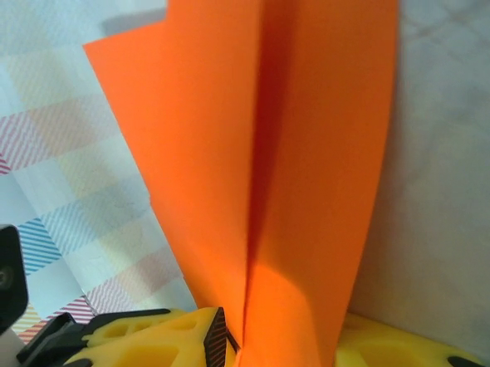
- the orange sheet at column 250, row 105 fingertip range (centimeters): 6.0
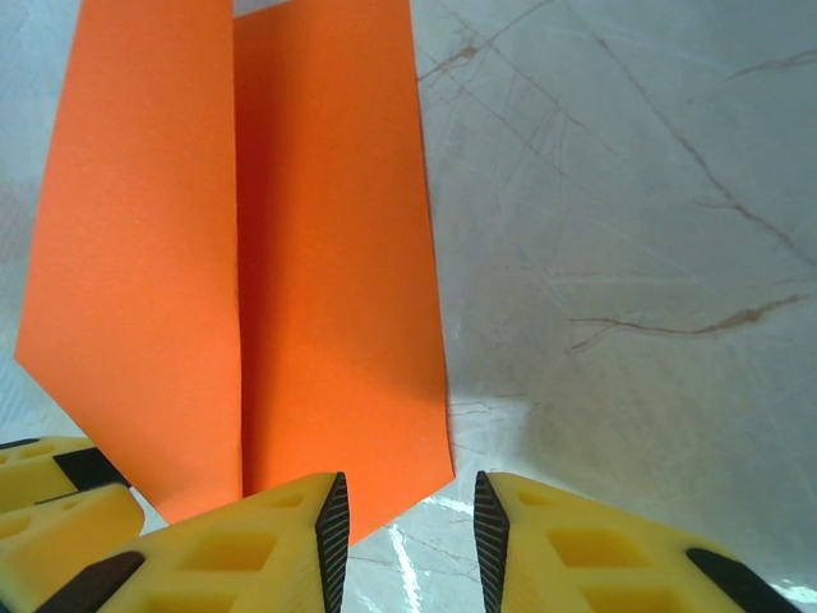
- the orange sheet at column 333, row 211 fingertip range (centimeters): 5.6
